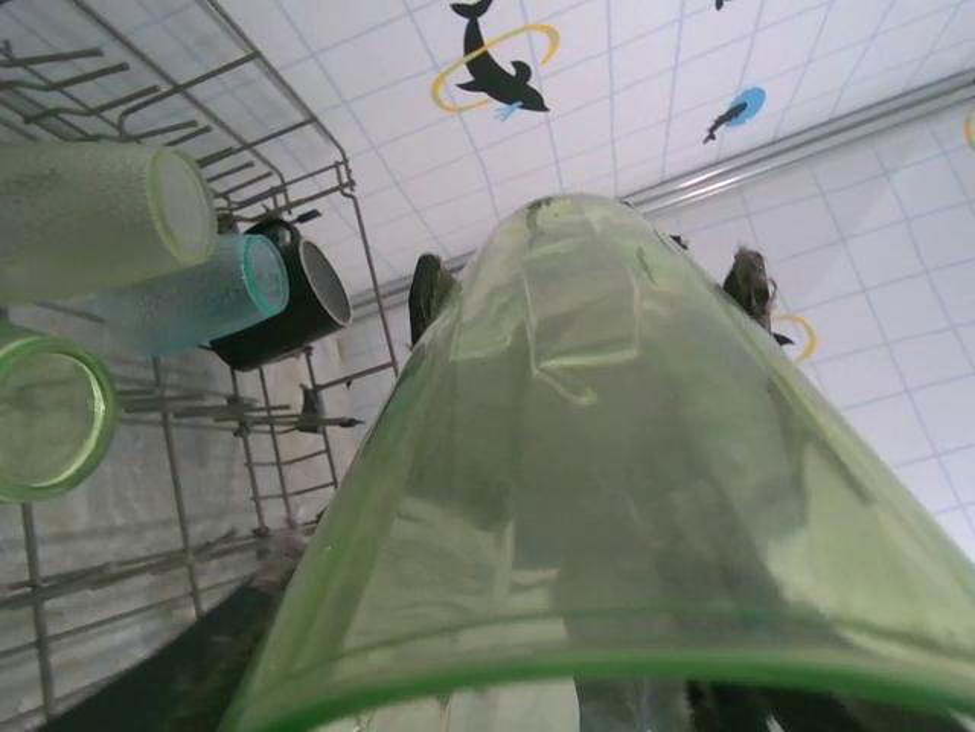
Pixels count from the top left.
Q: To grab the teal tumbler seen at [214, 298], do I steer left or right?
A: Left
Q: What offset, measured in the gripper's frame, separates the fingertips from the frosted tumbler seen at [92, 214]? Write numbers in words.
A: Seventeen centimetres left, one centimetre up, nineteen centimetres forward
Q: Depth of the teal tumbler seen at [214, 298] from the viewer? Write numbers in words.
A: Thirty-seven centimetres
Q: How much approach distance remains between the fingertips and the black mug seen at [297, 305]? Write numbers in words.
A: Thirty-five centimetres
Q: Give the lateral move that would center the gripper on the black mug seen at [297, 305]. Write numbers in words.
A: Fourteen centimetres left
